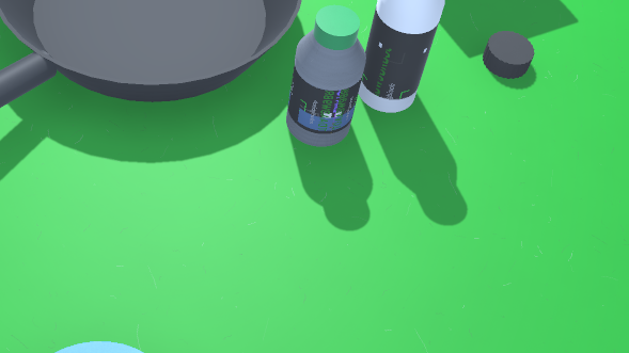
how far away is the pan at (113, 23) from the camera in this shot About 70.8 cm
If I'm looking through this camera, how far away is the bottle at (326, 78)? About 60.6 cm
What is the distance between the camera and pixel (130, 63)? About 68.5 cm
